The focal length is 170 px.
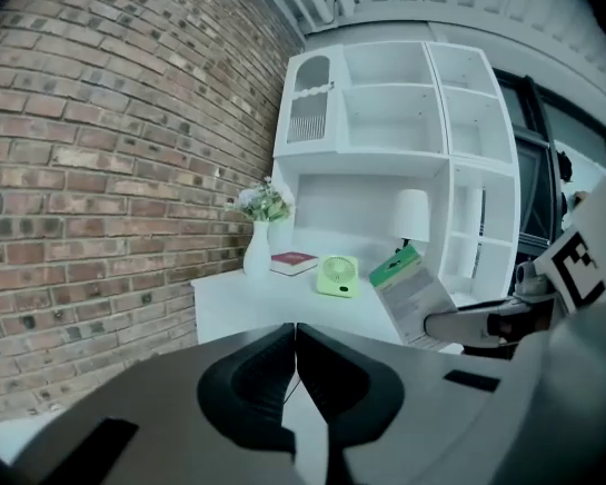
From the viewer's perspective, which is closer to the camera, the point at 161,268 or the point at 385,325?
the point at 385,325

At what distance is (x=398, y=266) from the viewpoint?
7.43 inches

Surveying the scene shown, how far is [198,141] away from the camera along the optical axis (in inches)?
19.40

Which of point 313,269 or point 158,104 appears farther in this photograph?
point 313,269

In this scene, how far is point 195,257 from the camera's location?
57.6 centimetres

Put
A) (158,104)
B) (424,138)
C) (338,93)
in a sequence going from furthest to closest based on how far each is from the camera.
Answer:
(424,138), (338,93), (158,104)

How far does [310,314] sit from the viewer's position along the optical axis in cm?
39.2

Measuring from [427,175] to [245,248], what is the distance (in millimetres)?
935

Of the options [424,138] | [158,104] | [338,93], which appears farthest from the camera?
[424,138]

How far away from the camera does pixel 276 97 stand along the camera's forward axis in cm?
80.8

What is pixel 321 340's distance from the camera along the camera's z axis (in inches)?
3.28

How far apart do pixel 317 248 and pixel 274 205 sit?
461 millimetres

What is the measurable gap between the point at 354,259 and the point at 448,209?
36.6cm

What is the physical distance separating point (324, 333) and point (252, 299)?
0.376 m

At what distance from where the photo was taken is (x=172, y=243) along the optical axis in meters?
0.485

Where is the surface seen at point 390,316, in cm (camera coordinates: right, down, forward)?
(10.3, 8.7, 17.8)

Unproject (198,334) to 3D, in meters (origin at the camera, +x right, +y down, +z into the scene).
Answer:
(-0.357, 0.322, 0.481)

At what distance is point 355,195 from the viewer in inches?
34.01

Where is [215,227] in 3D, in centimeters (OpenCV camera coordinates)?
(-36.3, -6.2, 64.2)

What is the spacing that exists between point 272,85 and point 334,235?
0.963m

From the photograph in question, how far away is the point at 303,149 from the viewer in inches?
25.37

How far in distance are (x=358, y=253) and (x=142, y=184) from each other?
3.133 feet

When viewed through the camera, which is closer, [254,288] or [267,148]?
[254,288]
